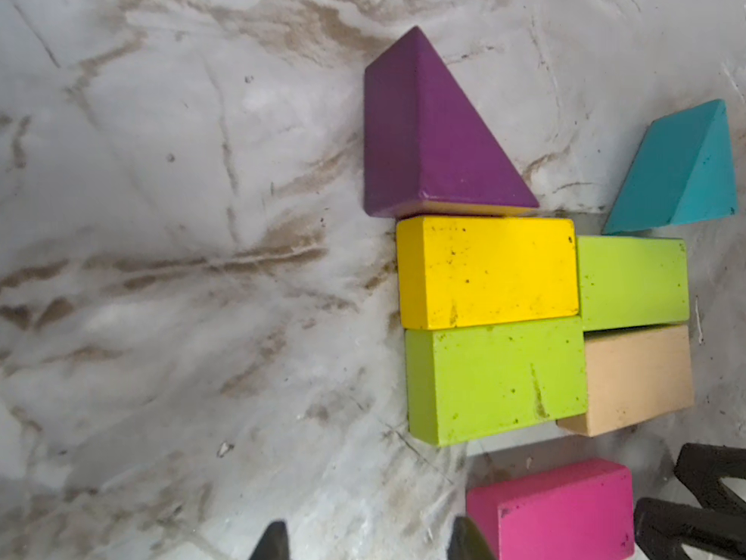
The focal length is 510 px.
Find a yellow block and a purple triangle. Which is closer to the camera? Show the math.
Yellow block: pixel (485, 274), depth ≈ 14.9 cm
Purple triangle: pixel (426, 132), depth ≈ 12.5 cm
Depths: 12.5 < 14.9
Answer: purple triangle
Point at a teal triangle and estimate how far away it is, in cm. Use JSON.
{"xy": [672, 169], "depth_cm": 18.7}
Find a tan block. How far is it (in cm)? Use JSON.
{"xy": [638, 378], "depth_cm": 18.0}
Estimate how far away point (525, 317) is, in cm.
15.6
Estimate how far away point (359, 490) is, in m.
0.14
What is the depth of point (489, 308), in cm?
15.0
